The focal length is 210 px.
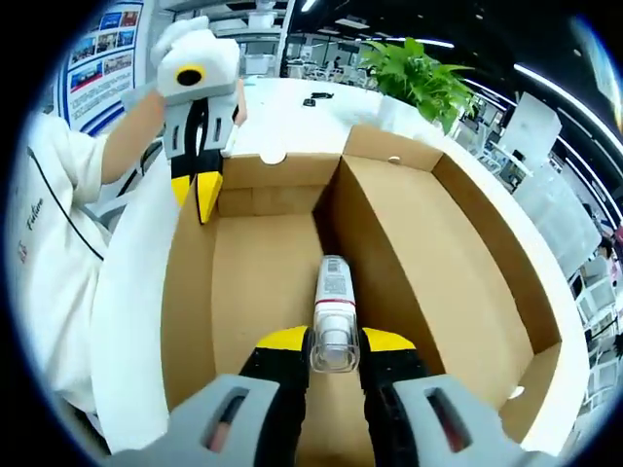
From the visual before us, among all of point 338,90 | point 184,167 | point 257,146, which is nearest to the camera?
point 184,167

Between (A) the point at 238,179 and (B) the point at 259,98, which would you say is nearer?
(A) the point at 238,179

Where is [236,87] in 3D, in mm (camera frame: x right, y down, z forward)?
(-89, -146, 144)

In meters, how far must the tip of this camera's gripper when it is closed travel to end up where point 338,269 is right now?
0.057

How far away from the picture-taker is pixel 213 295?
7.01 inches

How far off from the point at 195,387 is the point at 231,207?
7.88 inches

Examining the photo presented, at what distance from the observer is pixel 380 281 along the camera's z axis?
0.524 ft

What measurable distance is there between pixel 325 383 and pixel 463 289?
142 millimetres

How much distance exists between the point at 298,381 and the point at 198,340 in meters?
0.107

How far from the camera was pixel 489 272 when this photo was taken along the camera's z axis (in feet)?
0.523

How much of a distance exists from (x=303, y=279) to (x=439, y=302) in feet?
0.447

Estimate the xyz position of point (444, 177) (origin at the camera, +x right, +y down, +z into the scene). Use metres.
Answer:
(0.164, -0.086, 0.248)

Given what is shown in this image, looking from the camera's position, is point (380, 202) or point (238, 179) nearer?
point (380, 202)

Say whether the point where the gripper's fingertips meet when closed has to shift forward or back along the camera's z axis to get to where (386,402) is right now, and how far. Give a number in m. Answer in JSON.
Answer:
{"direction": "back", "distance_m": 0.078}

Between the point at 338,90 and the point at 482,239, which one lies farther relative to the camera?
the point at 338,90

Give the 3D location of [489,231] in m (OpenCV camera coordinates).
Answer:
(0.192, -0.008, 0.190)

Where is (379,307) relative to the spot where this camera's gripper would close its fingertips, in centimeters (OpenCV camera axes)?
(3.1, 0.2, 3.1)

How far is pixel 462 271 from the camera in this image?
5.86 inches

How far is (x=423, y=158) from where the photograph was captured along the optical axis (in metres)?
0.250

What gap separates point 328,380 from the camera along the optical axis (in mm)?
150

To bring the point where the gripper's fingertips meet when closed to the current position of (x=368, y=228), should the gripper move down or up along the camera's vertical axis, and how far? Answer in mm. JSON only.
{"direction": "up", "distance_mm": 64}

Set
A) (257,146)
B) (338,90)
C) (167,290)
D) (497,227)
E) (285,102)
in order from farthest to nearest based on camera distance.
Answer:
(338,90) → (285,102) → (257,146) → (497,227) → (167,290)

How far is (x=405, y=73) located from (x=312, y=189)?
1.489ft

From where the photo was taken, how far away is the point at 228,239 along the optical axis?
22.2cm

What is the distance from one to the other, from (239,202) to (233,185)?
29mm

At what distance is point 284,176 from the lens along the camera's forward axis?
217mm

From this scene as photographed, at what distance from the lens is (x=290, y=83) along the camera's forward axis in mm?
989
